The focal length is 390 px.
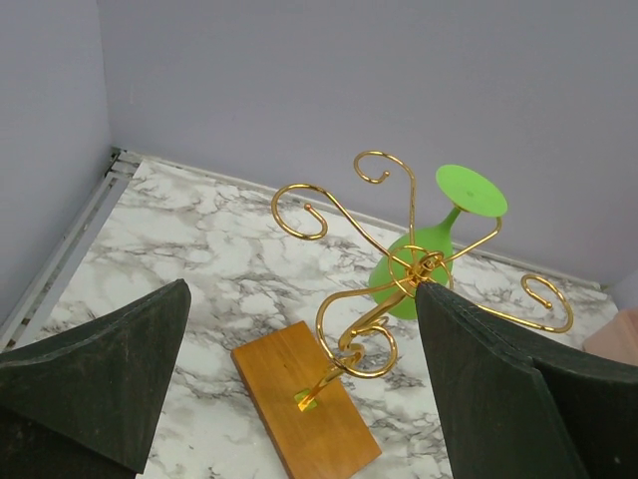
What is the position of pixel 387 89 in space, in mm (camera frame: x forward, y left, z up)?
(630, -106, 251)

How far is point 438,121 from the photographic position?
26.21 inches

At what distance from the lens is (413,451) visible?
21.61 inches

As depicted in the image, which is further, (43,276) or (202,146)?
(202,146)

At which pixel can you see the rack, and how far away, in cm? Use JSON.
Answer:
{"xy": [400, 268], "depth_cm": 33.2}

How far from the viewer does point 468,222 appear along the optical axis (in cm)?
84.3

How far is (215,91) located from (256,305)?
0.36 metres

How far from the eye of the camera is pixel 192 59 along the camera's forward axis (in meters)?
0.61

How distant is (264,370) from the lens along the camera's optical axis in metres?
0.53

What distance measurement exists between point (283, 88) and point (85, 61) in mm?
292

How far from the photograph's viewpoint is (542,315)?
0.82 meters

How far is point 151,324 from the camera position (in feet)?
0.38

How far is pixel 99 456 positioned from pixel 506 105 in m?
0.71

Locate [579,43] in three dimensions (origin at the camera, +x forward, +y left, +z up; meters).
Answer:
(0.558, -0.373, 0.290)

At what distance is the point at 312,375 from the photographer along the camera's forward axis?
549 millimetres

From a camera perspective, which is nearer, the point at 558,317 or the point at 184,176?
the point at 184,176

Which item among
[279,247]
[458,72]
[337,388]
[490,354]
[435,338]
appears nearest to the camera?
[490,354]

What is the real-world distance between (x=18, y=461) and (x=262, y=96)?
653 millimetres
